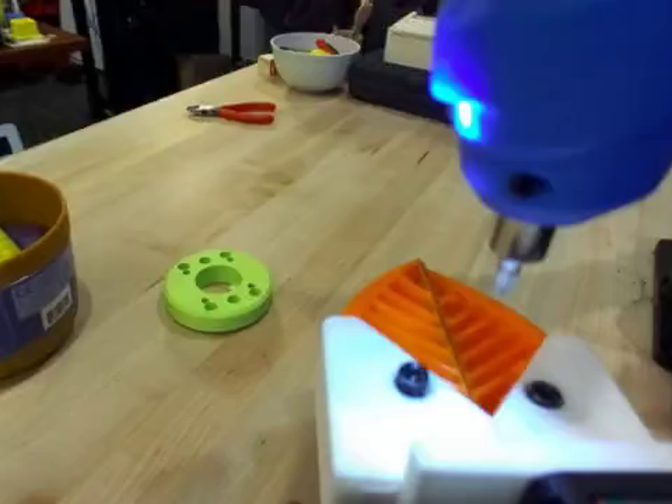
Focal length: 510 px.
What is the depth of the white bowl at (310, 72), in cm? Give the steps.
Physical span ≈ 12.1 cm
Edge pixels: (276, 61), (350, 61)
Span in the image = 350 - 276 = 74 px
Distance = focal length * physical span / span in the image = 510 * 12.1 / 74 = 83.4 cm
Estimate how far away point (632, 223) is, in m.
0.57
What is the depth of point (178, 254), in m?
0.48
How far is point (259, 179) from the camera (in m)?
0.61
